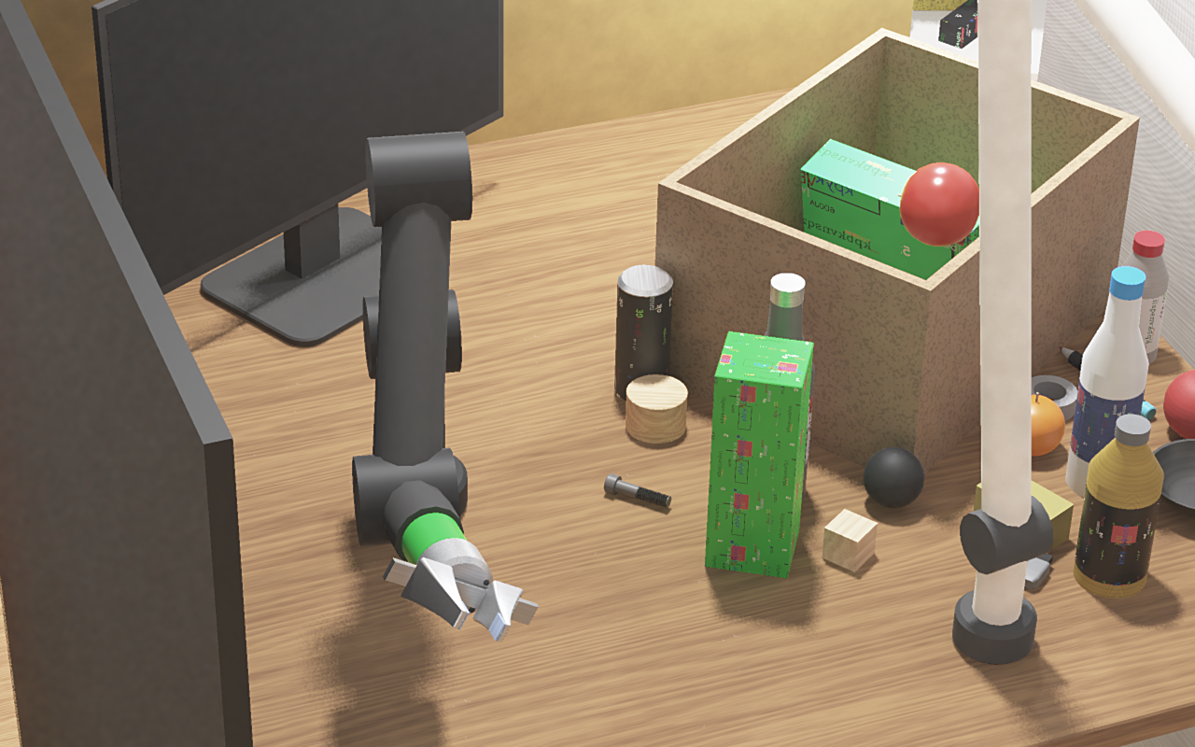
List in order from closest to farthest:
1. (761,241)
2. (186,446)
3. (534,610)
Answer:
(186,446) < (534,610) < (761,241)

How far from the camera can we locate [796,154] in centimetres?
286.3

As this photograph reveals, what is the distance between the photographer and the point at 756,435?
8.072 feet

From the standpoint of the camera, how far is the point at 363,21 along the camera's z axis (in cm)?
281.2

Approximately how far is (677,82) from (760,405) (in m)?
0.862

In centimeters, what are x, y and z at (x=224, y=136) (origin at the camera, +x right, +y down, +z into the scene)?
(-35.9, -22.8, 272.4)

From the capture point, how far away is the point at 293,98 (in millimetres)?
2778

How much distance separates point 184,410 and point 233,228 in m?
0.898

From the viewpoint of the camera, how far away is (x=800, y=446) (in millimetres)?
2490

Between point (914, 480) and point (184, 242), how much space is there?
2.427 ft

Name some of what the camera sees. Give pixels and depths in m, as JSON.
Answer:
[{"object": "bolt", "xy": [635, 491], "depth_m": 2.623}, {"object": "cylinder", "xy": [656, 409], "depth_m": 2.684}]

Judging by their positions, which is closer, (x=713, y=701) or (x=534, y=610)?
(x=534, y=610)

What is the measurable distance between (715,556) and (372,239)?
2.075 feet

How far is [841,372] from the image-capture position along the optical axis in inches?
104.12

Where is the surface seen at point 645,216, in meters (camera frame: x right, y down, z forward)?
(0.052, -0.169, 3.048)

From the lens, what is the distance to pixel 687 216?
2.674 m

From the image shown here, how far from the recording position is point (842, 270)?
258.6 centimetres

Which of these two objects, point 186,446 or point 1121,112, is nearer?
point 186,446
